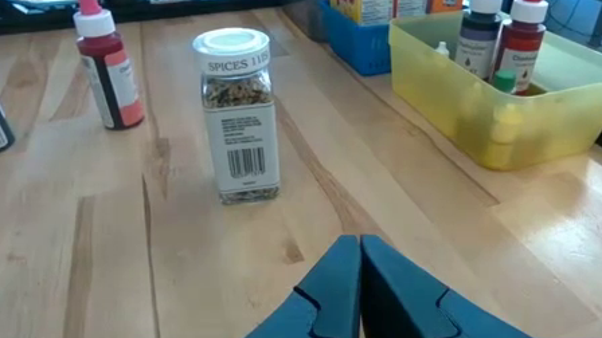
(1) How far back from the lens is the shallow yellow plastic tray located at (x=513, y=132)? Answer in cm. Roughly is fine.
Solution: 31 centimetres
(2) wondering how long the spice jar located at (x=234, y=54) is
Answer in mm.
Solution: 111 millimetres
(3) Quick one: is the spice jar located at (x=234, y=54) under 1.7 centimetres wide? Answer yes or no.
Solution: no
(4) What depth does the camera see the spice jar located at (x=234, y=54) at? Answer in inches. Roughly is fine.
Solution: 9 inches
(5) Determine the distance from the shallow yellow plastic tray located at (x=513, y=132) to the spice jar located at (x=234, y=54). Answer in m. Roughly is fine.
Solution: 0.20 metres
